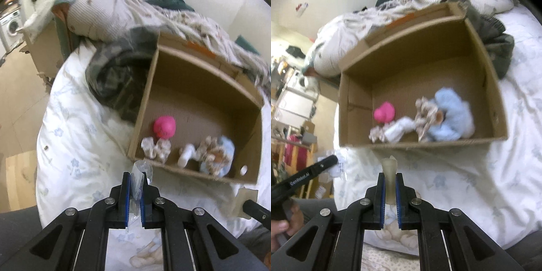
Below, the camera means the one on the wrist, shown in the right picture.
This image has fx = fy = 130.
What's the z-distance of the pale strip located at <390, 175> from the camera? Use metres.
It's about 0.127 metres away.
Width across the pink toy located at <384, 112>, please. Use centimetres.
Approximately 5.0 centimetres.
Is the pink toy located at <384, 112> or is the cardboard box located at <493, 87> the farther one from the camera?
The pink toy, I'd say.
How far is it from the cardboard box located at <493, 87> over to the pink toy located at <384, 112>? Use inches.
Approximately 8.4 inches.
